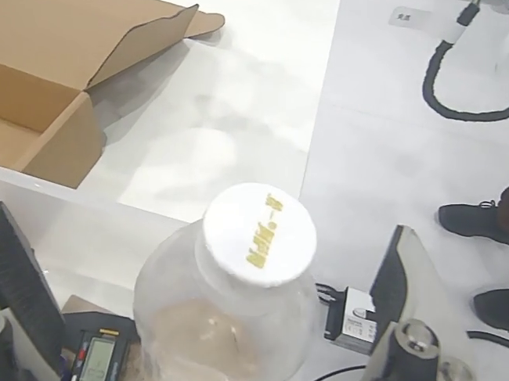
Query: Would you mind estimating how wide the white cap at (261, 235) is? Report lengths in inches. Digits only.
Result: 1.1
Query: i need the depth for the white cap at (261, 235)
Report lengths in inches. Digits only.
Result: 3.6
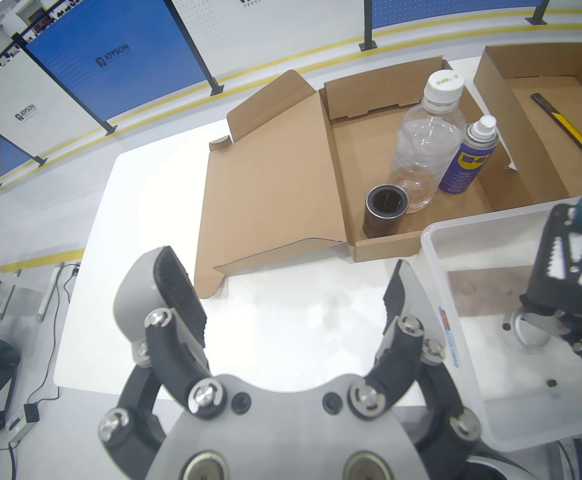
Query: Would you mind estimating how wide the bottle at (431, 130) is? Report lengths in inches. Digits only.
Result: 2.5
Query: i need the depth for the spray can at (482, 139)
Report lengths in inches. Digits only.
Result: 9.1
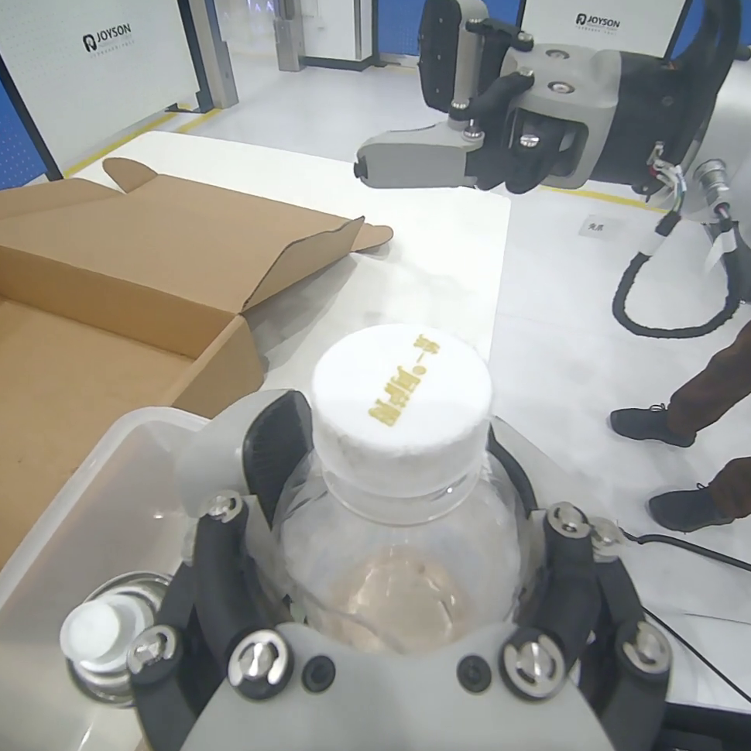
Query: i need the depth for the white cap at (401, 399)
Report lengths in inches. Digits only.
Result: 3.1
